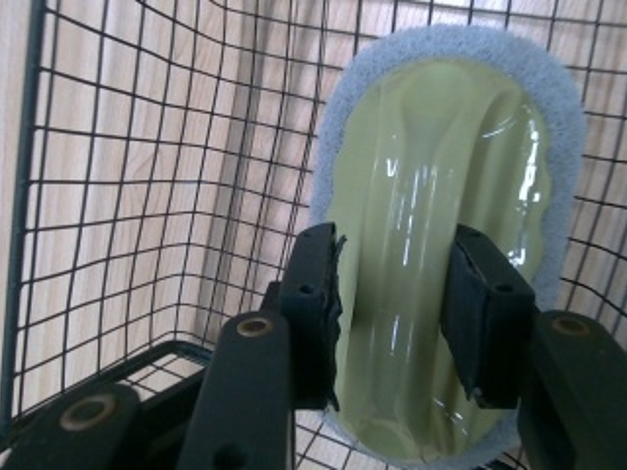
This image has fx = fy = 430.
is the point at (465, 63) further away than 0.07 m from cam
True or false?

True

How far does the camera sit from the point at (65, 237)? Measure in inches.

The depth is 8.5 in.

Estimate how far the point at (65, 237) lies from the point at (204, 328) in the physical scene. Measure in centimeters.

The distance is about 8.8 cm.

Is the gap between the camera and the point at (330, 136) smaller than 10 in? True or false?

True

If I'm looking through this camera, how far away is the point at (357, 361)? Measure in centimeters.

Approximately 9.4 cm.

